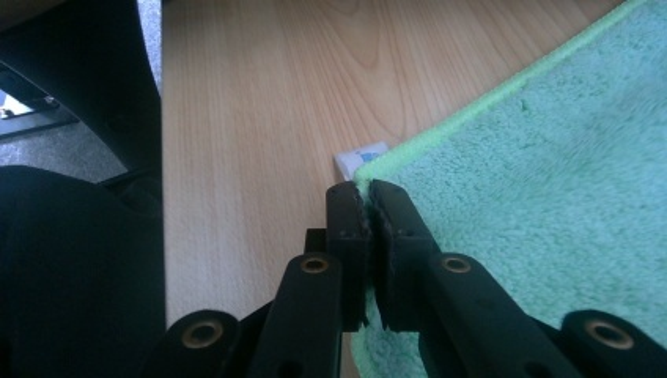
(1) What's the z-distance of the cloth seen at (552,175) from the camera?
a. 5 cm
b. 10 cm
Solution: b
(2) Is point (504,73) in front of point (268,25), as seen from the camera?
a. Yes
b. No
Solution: a
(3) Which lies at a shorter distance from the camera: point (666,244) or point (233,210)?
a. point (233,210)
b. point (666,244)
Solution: b
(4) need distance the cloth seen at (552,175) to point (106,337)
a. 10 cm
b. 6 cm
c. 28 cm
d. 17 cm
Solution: d
